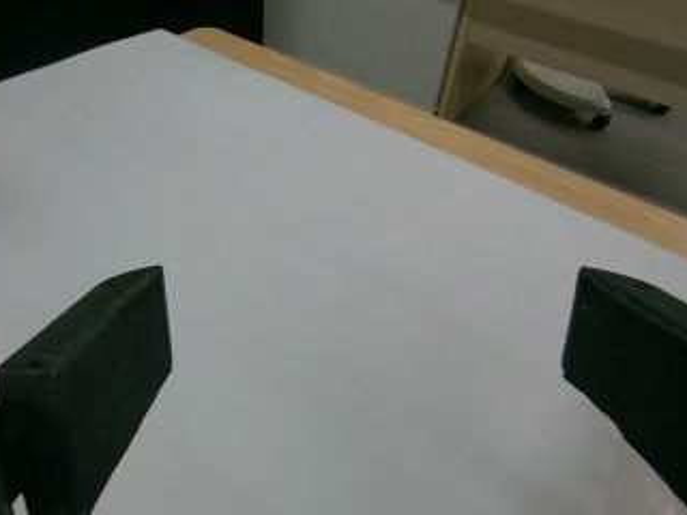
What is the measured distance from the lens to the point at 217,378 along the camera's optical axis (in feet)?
0.854

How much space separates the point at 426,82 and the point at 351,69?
278 millimetres

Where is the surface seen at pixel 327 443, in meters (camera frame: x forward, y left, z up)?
(0.242, 0.009, -0.097)

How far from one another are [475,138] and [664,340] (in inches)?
17.96

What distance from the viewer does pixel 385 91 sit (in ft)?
5.286

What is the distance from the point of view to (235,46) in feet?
1.964

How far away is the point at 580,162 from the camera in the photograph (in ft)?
5.166

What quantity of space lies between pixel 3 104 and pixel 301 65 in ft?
1.076

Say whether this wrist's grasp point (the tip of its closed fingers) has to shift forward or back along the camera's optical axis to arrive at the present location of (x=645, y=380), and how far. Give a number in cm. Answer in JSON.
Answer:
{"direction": "back", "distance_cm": 3.4}

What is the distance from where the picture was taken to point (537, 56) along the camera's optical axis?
1.319 meters

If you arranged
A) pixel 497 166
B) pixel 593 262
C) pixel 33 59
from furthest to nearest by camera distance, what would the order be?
pixel 33 59
pixel 497 166
pixel 593 262

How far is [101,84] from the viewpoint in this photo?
474 millimetres

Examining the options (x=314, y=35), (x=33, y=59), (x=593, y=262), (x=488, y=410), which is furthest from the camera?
(x=314, y=35)

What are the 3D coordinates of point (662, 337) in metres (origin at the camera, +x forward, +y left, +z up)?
(0.075, -0.050, -0.013)

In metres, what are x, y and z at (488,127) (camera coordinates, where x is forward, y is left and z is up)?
(1.681, -0.515, 0.463)

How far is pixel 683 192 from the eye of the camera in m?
1.508

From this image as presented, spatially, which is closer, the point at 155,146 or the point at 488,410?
the point at 488,410

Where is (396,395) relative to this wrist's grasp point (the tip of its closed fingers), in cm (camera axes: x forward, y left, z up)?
(15.2, -2.5, -7.2)

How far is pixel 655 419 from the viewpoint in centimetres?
7.7

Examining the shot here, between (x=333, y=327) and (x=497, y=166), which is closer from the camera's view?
(x=333, y=327)

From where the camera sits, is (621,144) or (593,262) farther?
(621,144)

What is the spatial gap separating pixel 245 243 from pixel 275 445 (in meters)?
0.149

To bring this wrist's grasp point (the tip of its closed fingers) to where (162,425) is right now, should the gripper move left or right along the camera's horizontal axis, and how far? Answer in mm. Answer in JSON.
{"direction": "left", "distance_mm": 98}

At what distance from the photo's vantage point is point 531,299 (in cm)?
32.4

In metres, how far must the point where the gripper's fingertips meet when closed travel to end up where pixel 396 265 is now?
0.224

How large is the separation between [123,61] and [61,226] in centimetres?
27.3

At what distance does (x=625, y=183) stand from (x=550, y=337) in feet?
4.787
